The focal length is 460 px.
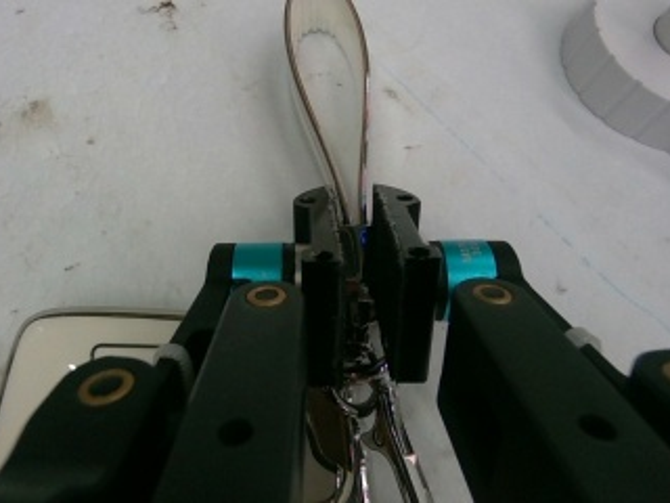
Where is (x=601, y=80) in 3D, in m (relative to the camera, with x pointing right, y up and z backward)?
(0.073, 0.047, -0.128)

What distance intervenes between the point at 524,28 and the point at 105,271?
0.141 m

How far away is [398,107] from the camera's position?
0.128 m

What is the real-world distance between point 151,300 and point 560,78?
0.426 ft

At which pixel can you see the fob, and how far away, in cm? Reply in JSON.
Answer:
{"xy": [72, 346], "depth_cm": 9.4}

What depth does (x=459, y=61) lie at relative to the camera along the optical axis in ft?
0.448

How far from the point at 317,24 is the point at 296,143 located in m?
0.044

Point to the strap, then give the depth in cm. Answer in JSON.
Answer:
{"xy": [325, 63], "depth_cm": 13.2}

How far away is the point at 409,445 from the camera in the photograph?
8.3cm

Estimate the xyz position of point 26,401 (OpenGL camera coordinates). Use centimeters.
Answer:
(-6.3, -3.0, -8.9)

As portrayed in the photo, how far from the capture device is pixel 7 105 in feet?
0.391

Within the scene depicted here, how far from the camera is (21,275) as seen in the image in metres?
0.102

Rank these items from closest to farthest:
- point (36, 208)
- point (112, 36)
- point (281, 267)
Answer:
point (281, 267)
point (36, 208)
point (112, 36)

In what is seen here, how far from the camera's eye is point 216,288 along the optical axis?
0.075m

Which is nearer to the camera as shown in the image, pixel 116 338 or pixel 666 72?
pixel 116 338

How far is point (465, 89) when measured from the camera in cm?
13.3

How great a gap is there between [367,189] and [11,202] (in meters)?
0.088

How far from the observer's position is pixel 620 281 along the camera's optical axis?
0.373ft

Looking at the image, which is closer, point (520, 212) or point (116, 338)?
point (116, 338)

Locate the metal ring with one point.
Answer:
[375, 409]
